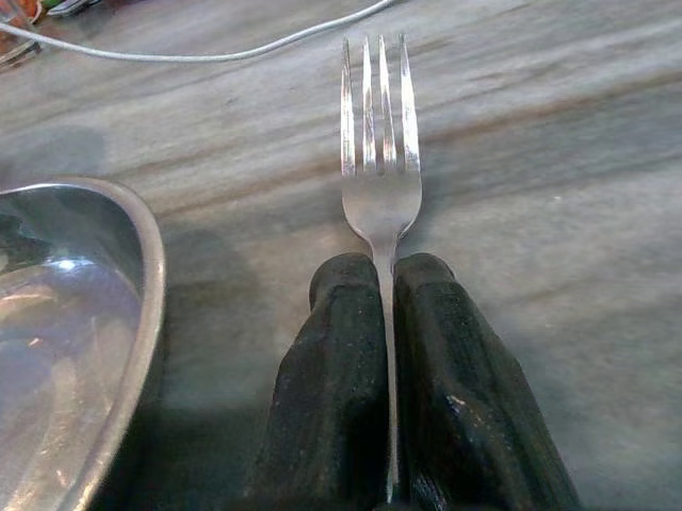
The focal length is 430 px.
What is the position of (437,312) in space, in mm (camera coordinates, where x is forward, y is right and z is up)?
(72, 16, -11)

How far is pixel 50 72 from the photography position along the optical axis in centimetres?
32.5

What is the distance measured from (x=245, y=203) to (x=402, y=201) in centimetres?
5.8

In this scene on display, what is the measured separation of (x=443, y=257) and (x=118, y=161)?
16.6cm

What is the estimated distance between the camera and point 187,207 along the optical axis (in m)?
0.160

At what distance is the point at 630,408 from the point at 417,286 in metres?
0.045

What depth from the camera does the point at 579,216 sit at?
111mm

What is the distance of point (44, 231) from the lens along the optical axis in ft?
0.450

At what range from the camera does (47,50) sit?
1.214 ft

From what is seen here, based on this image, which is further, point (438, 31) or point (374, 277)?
point (438, 31)

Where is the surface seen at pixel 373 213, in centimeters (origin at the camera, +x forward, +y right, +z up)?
(12.3, 0.9, 1.0)

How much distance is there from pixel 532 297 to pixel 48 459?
0.401 ft

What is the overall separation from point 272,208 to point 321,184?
0.018 metres

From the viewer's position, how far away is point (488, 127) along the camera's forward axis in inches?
5.68

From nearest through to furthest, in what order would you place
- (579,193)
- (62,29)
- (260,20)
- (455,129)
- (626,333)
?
1. (626,333)
2. (579,193)
3. (455,129)
4. (260,20)
5. (62,29)

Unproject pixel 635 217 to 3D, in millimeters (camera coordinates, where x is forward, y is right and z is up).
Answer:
(106, 73, 8)

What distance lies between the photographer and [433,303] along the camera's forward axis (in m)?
0.075

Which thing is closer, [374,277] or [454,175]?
[374,277]

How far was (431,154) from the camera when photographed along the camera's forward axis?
0.142 m

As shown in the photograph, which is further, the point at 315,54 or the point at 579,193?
the point at 315,54

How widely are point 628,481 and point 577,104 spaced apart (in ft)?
0.369

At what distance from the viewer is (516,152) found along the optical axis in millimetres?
133

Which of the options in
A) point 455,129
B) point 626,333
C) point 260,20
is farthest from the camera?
point 260,20
